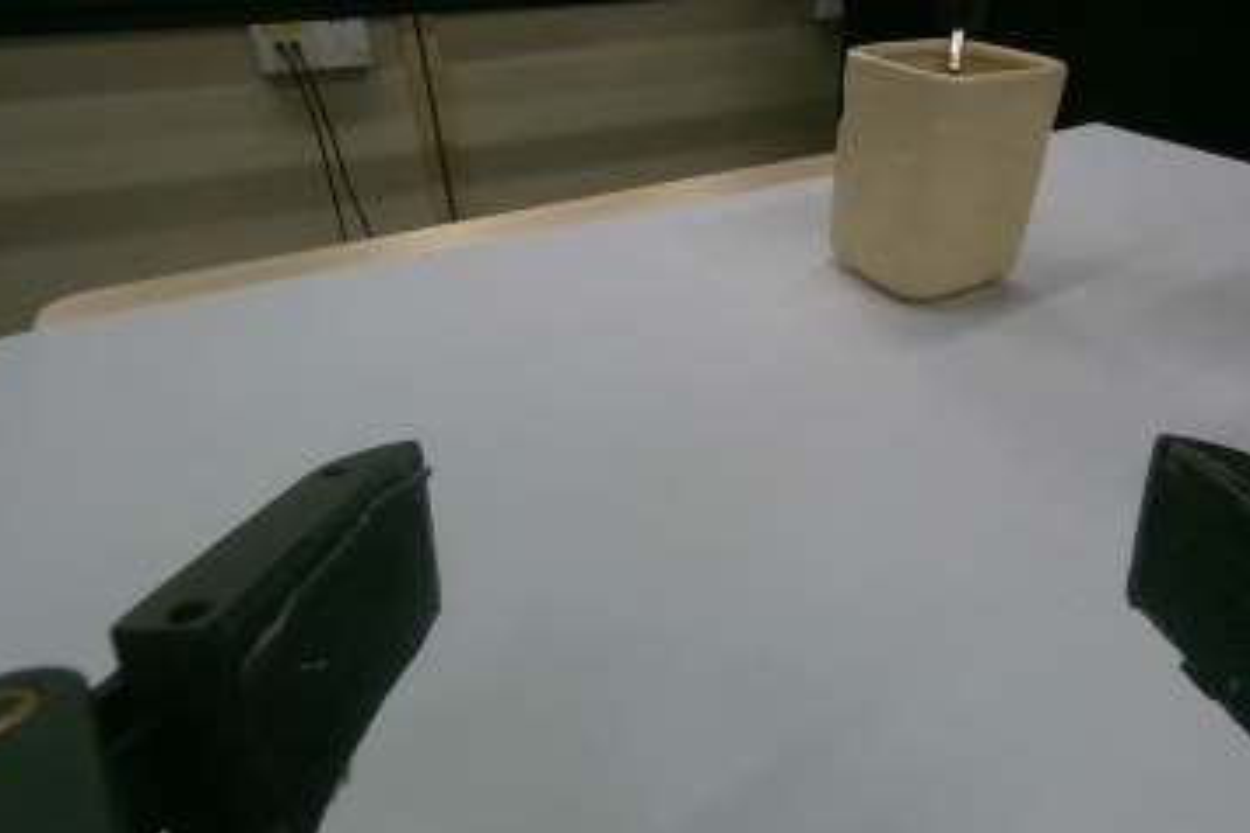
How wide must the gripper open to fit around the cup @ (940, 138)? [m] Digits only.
0.098

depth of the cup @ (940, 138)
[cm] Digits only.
33.2

